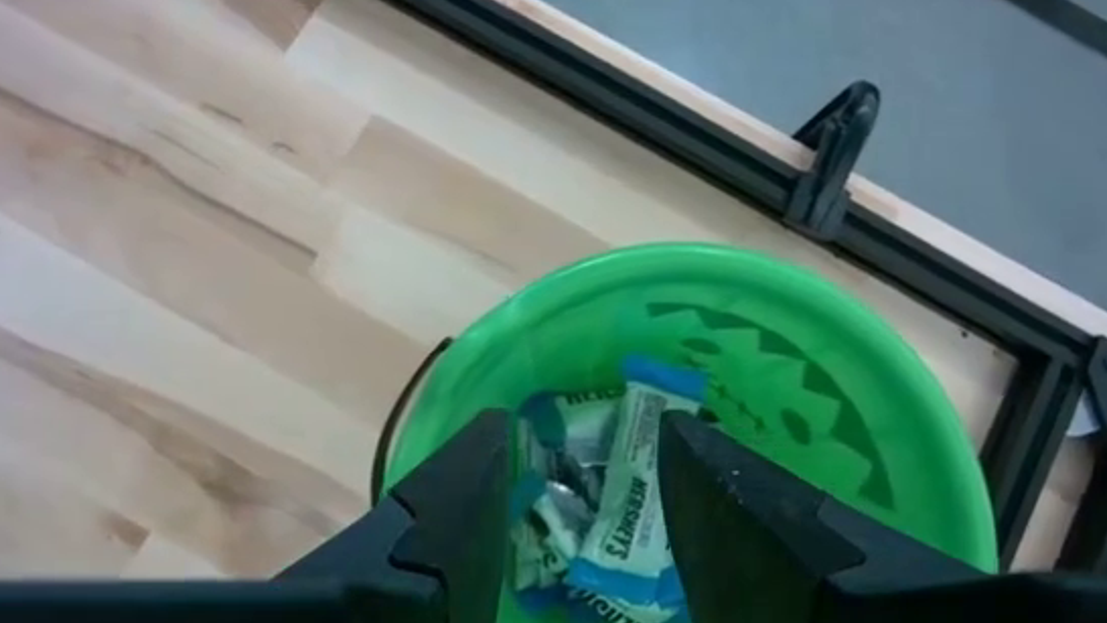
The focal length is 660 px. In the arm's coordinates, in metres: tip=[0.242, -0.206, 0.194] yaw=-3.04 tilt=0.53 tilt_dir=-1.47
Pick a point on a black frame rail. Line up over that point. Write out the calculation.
Black frame rail: at (1071, 360)
Going straight down, the gripper lands at: (563, 448)
Offset right in the picture ≈ 0.241 m
Offset up in the picture ≈ 0.042 m
Picture right, in the arm's axes = (cos(yaw), sin(yaw)) = (cos(-3.04), sin(-3.04)) = (-0.995, -0.101)
Picture up, in the arm's axes = (-sin(yaw), cos(yaw)) = (0.101, -0.995)
Move = offset right × picture right + offset up × picture up = 0.241 × (-0.995, -0.101) + 0.042 × (0.101, -0.995) = (-0.236, -0.066) m
Goal = tip + move = (0.242, -0.206) + (-0.236, -0.066) = (0.006, -0.272) m
Length of the move = √((-0.236)² + (-0.066)²) = 0.245 m
Already lined up (within 0.02 m)? 0.245 ≥ 0.02, so no
